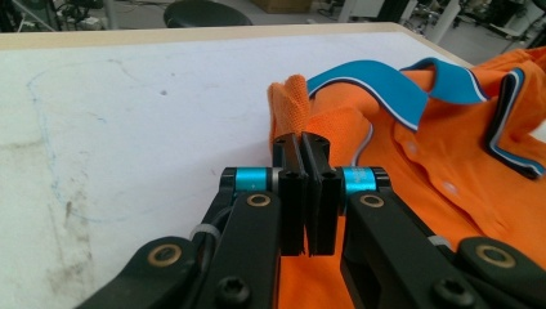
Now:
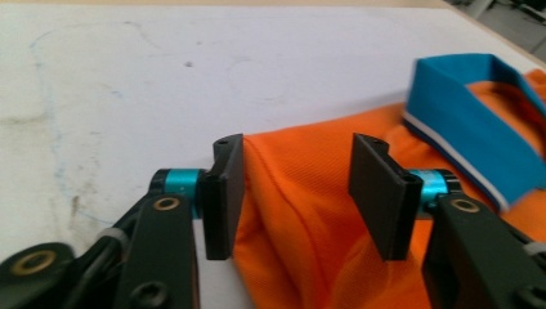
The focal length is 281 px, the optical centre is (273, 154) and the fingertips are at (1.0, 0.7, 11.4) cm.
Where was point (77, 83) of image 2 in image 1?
[68, 112]
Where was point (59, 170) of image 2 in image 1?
[55, 182]
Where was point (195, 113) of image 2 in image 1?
[168, 133]
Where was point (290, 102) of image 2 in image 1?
[251, 119]
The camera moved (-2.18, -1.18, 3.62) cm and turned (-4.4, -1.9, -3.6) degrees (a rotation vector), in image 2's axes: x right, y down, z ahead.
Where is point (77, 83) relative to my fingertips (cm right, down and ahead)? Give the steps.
In image 1: (68, 112)
Lens distortion: small
With the camera's turn undone = (68, 112) rotated by (4.4, 1.9, 3.6) degrees = (82, 78)
Parallax in x = 82 - 77 = 5 px, too small to triangulate
Estimated depth: about 17.4 cm
Right of the camera: about -12.3 cm
Down from the camera: about -4.5 cm
From the fingertips = (right, down, depth) - fingertips = (-12.3, -4.5, 17.4) - (1.0, 0.7, 11.4) = (-13.3, -5.2, 6.0) cm
Between the fingers? no
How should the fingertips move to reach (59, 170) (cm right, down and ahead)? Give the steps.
In image 1: (55, 182)
Lens distortion: small
With the camera's turn undone = (55, 182) rotated by (4.4, 1.9, 3.6) degrees = (70, 147)
Parallax in y = 147 - 170 = -23 px
Pixels from centre = 147 - 154 = -7 px
Depth = (focal length * move down - pixels from centre * move ahead) / parallax = (281 * (-1.18) - (-7) * 3.62) / (-23) = (-331.58 - (-25.34)) / (-23) = -306.24 / (-23) = 13.3 cm
Right of the camera = (x - centre x) * depth / focal length = (59 - 273) * 13.3 / 281 = -10.1 cm
Down from the camera = (y - centre y) * depth / focal length = (170 - 154) * 13.3 / 281 = 0.8 cm
From the fingertips = (right, down, depth) - fingertips = (-10.1, 0.8, 13.3) - (1.0, 0.7, 11.4) = (-11.1, 0.1, 1.9) cm
Between the fingers? no
